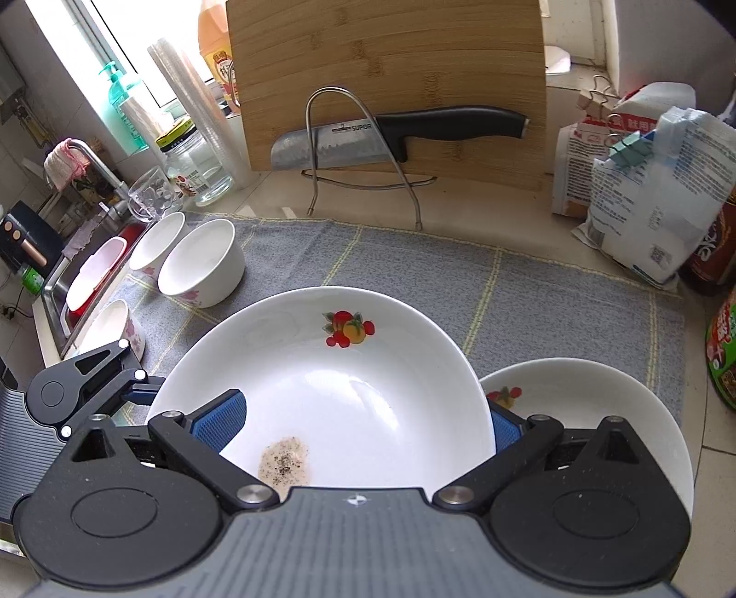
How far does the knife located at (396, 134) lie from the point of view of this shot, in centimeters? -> Roughly 26.2 centimeters.
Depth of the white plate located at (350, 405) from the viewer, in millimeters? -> Roughly 147 millimeters.
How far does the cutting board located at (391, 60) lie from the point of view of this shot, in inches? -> Roughly 9.3 inches.
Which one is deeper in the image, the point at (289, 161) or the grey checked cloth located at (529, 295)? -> The point at (289, 161).
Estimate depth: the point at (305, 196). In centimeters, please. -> Roughly 43.1 centimeters.
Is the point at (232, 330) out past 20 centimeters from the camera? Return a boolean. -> False
